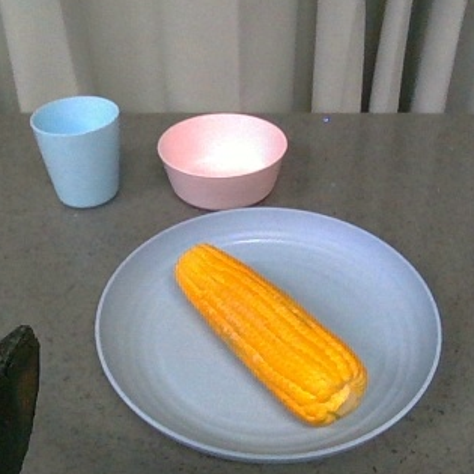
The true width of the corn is 2in.
